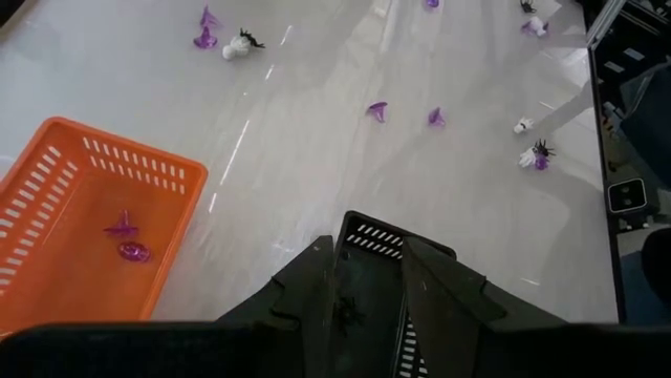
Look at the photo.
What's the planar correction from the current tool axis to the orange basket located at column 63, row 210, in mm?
left: 228 mm, down: 49 mm

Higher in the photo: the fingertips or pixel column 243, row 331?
the fingertips

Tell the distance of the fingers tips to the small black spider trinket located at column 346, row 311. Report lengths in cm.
22.4 cm

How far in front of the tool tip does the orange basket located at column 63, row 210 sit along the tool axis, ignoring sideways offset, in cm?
14.8 cm

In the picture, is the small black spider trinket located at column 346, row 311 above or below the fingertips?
below

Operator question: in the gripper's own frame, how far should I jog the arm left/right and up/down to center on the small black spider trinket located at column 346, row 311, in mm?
left: 3 mm, down: 155 mm

